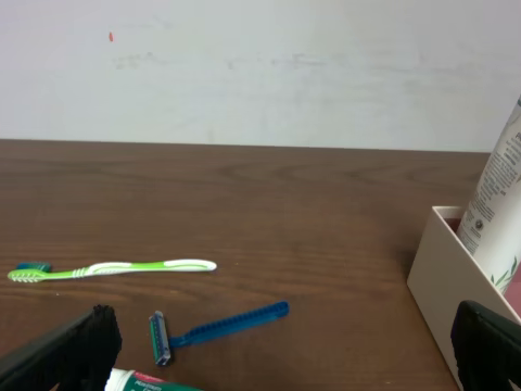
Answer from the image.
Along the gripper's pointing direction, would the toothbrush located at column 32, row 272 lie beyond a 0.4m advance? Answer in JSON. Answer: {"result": false}
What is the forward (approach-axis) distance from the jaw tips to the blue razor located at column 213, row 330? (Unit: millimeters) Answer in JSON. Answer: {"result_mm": 140}
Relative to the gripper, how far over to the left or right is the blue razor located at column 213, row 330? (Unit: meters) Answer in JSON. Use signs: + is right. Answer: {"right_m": -0.052}
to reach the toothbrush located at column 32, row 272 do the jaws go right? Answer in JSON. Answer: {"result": false}
